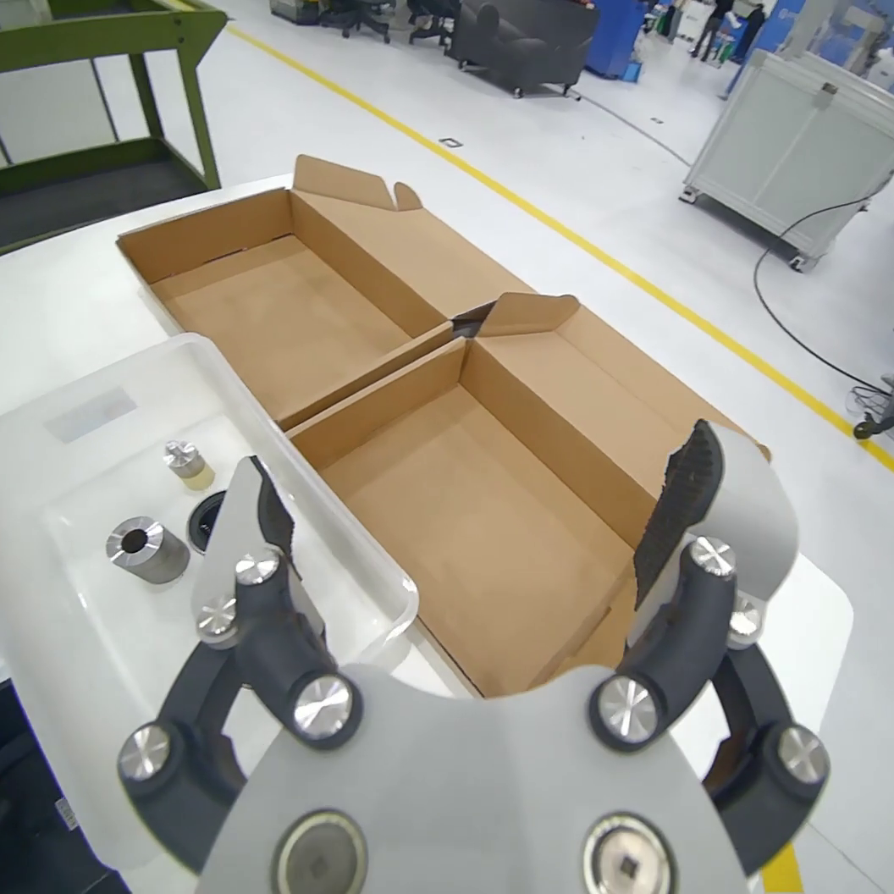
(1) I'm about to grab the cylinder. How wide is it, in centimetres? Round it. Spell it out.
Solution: six centimetres
